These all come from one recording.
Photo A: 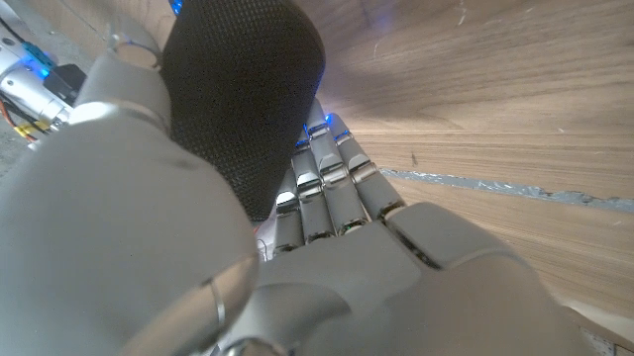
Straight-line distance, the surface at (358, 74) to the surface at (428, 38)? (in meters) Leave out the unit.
0.064

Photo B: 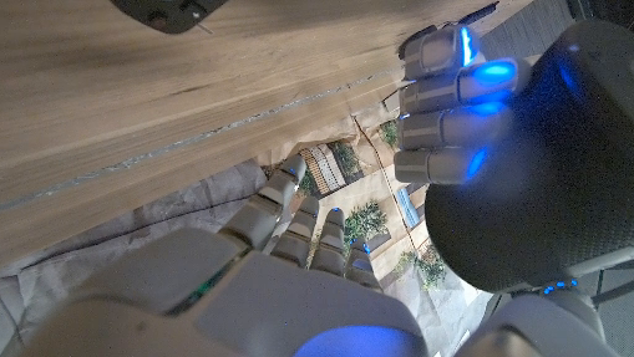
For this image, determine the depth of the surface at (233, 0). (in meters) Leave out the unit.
0.176

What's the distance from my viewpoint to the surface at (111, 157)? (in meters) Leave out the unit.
0.287

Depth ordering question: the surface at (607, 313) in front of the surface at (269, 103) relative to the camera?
no

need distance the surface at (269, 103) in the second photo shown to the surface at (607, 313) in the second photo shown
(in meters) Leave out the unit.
2.151

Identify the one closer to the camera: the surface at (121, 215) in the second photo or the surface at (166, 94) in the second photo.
surface at (166, 94) in the second photo

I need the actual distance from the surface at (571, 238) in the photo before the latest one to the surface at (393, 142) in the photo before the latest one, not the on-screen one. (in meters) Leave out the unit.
0.200

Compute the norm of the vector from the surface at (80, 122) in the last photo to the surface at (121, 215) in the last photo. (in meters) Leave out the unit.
0.365

